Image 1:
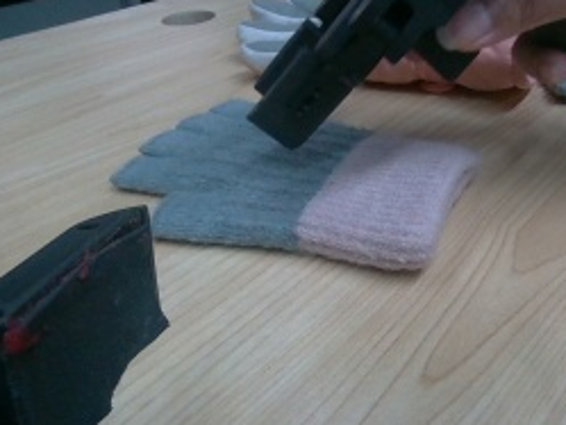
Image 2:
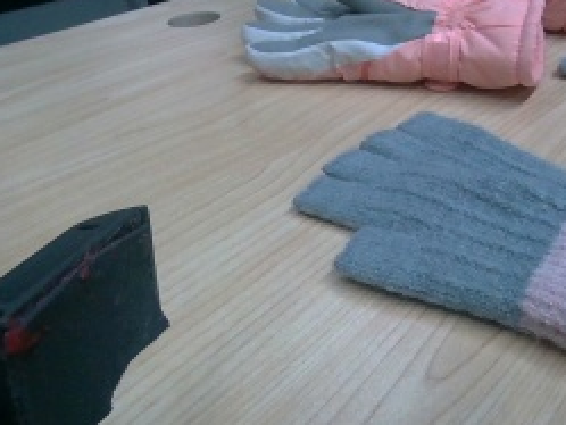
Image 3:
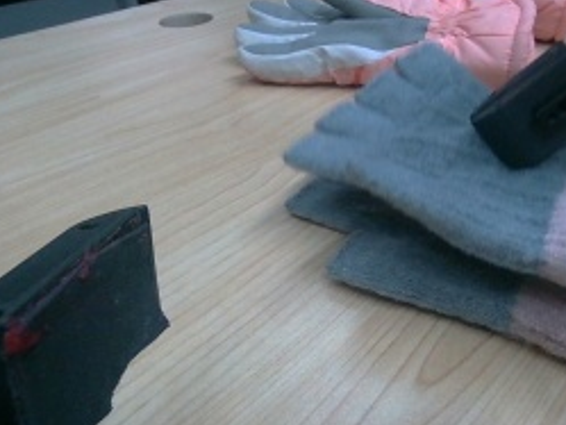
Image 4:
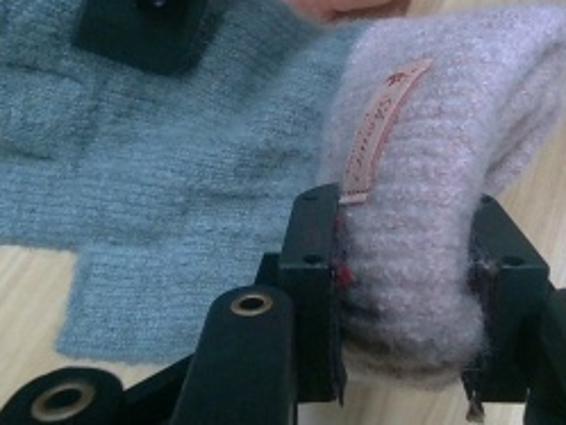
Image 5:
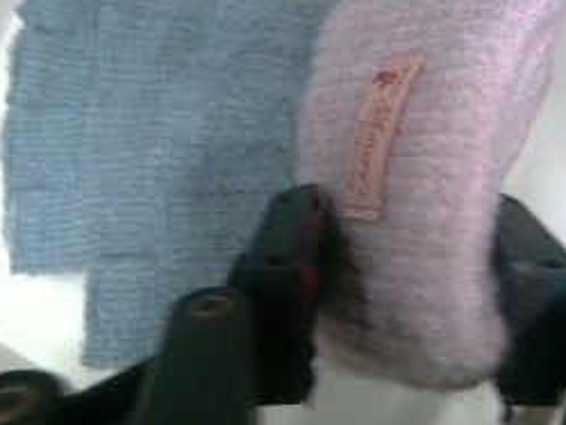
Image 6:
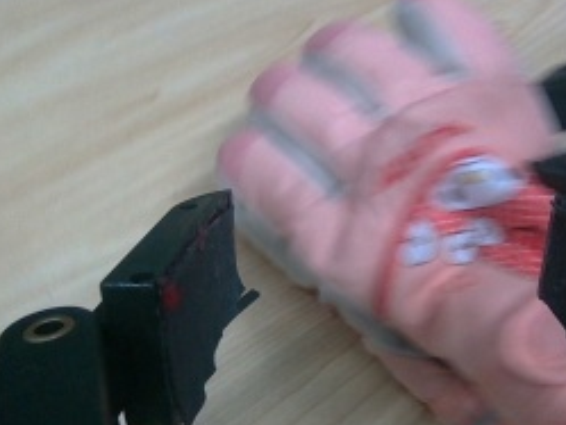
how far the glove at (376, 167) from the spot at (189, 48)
6.6 in.

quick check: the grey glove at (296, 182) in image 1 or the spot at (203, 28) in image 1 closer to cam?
The grey glove at (296, 182) in image 1.

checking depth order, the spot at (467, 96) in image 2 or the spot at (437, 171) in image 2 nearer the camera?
The spot at (437, 171) in image 2.

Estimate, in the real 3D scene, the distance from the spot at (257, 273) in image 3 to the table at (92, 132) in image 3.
6.4 in.

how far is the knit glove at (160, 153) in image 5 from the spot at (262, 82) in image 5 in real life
1.2 in.

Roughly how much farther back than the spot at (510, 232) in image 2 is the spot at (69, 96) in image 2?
7.2 in.

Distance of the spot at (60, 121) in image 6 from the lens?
9.7 in.

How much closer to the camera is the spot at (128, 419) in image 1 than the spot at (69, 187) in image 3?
4.2 in.

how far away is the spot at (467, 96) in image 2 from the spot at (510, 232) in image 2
5.6 in.

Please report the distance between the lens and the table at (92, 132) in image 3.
11.7 in.

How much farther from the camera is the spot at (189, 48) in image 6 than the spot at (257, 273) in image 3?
3.3 in.

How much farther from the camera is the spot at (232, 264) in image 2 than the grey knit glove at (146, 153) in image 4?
2.6 in.

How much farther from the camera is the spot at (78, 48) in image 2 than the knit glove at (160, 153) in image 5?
12.5 in.

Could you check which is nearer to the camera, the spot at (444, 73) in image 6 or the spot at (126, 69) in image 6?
The spot at (444, 73) in image 6.

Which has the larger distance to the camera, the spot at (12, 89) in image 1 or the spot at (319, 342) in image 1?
The spot at (12, 89) in image 1.

